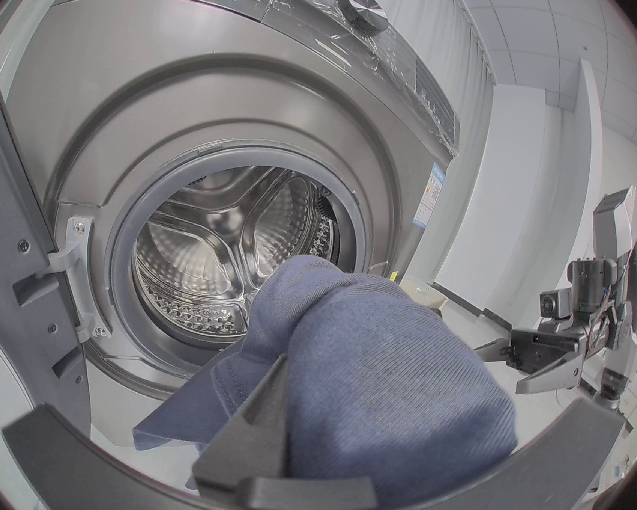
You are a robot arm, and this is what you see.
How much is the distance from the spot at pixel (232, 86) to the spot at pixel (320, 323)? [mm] 179 mm
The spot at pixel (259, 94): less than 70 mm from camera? no
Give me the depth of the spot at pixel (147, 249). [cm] 35.2 cm
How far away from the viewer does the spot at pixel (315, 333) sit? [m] 0.071 m
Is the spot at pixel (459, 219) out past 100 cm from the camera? yes
